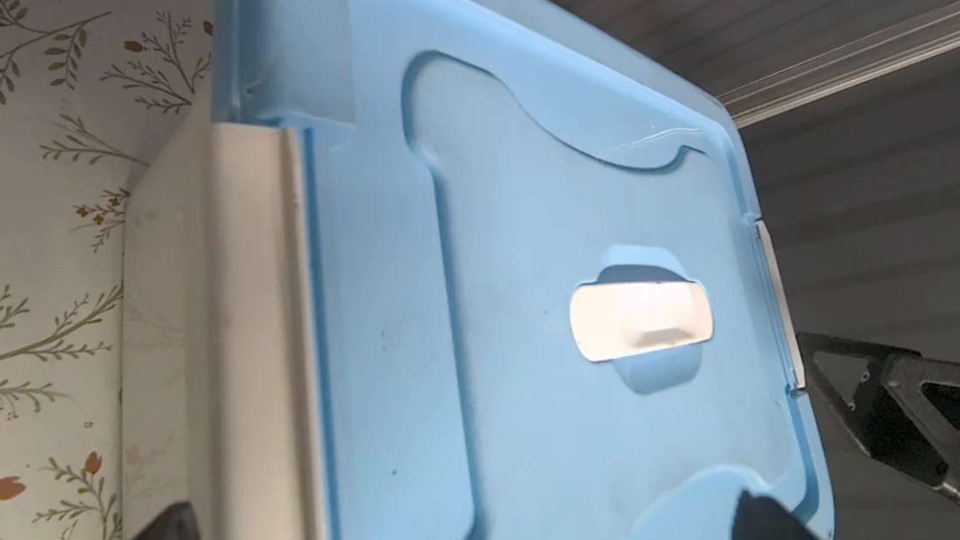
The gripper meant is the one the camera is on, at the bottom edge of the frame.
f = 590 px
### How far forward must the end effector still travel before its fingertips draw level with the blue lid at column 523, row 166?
Still 11.8 centimeters.

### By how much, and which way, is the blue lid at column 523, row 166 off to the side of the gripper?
That's 2.0 centimeters to the right.

